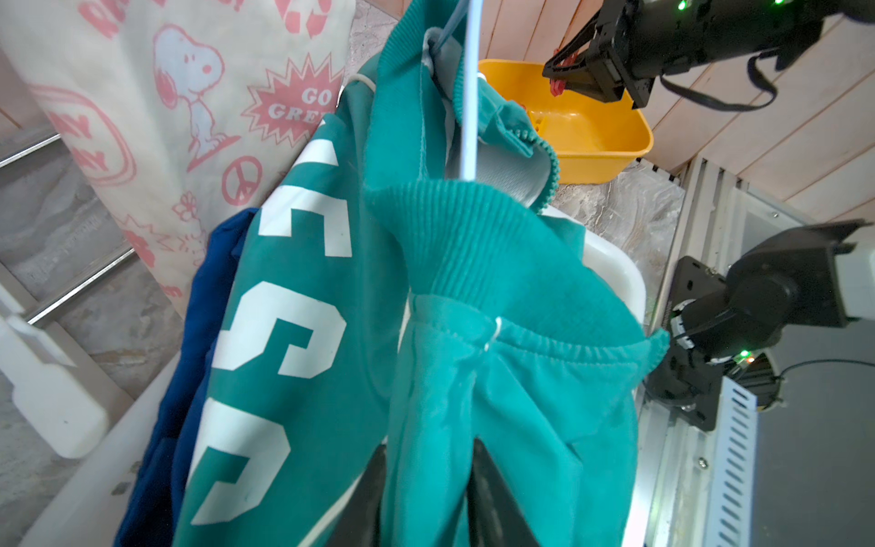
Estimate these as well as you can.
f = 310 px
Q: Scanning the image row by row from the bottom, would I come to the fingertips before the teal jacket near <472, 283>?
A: Yep.
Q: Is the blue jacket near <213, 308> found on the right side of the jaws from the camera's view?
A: nope
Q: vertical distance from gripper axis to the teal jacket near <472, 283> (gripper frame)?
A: A correction of 4.8cm up.
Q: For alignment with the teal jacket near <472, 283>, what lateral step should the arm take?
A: I'd say 1.2cm to the right.
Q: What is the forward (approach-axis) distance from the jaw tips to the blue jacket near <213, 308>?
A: About 8.3cm.
